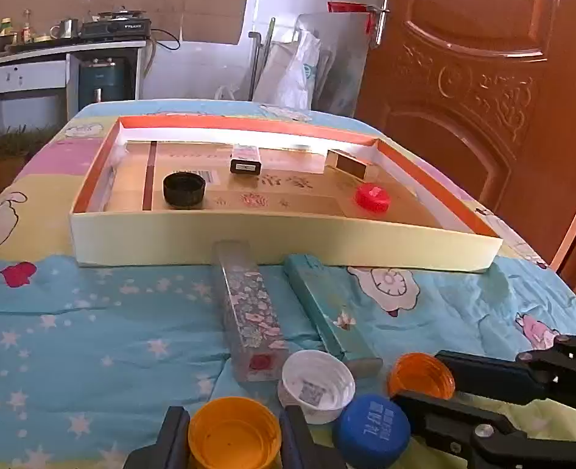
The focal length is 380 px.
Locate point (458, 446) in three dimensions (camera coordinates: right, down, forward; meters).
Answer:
(0.064, 0.070, 0.108)

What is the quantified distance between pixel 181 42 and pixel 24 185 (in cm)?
193.7

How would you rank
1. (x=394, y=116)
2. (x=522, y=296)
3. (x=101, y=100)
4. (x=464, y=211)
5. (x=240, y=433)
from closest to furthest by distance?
(x=240, y=433) < (x=522, y=296) < (x=464, y=211) < (x=394, y=116) < (x=101, y=100)

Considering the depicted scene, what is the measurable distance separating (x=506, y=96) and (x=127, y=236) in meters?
0.782

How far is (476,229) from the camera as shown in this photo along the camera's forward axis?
0.952 ft

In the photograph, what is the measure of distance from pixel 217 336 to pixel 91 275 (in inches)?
3.05

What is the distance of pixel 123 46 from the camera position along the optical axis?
1.355 m

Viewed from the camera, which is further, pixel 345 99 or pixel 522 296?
pixel 345 99

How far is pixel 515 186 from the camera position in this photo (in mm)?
651

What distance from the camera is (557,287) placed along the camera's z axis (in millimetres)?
307

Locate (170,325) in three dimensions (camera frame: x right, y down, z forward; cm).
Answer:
(-5.3, 4.0, 15.8)

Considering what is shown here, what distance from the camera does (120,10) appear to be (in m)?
1.648

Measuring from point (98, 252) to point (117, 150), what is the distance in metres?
0.181

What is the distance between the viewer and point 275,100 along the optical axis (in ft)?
4.975

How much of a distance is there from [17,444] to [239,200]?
0.216 m

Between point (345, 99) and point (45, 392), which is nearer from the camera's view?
point (45, 392)

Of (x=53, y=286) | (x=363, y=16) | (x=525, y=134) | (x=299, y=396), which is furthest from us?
(x=363, y=16)

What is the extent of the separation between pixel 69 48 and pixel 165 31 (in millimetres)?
533

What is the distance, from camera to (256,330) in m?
0.145

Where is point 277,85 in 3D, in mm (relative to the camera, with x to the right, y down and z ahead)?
(-25, -640, 1506)

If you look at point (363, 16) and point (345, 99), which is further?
point (345, 99)

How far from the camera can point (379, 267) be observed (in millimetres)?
242

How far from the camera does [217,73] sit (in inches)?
78.60
